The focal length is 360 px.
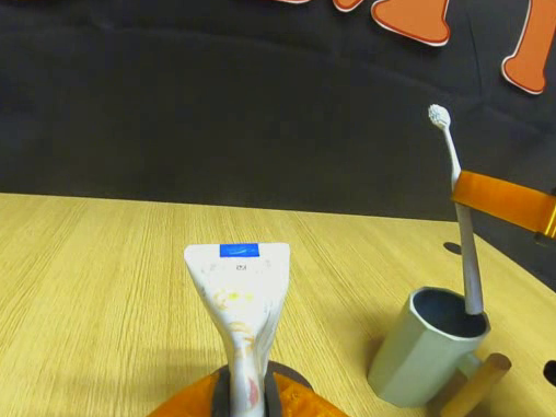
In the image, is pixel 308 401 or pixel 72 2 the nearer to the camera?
pixel 308 401

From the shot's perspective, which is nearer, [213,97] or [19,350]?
[19,350]

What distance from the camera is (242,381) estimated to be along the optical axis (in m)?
0.110

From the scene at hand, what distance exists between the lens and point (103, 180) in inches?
23.64

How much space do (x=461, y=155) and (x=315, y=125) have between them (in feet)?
1.234

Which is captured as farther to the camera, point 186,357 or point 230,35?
point 230,35

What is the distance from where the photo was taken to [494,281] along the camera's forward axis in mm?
609

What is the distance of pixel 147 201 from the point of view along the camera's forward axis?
0.659m

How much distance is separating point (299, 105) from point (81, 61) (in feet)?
1.269

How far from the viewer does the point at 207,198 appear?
67.7 centimetres

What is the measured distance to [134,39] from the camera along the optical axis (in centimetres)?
46.6

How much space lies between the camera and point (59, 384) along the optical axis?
0.228m

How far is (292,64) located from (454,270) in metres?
0.527

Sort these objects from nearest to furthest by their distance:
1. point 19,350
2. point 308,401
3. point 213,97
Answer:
point 308,401 < point 19,350 < point 213,97

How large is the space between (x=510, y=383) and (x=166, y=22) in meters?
0.768

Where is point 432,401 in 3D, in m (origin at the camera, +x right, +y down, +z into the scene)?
(0.174, 0.230, 0.297)

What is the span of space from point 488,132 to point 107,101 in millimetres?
809

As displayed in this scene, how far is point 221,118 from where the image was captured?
0.587 m

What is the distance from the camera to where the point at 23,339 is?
10.24 inches

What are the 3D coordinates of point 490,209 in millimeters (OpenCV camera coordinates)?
(153, -1, 219)

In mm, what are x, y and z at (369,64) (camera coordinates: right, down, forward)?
(170, -297, 573)

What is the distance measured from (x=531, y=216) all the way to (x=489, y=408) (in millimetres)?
288

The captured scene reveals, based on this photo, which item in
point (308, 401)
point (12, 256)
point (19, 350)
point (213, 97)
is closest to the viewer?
point (308, 401)
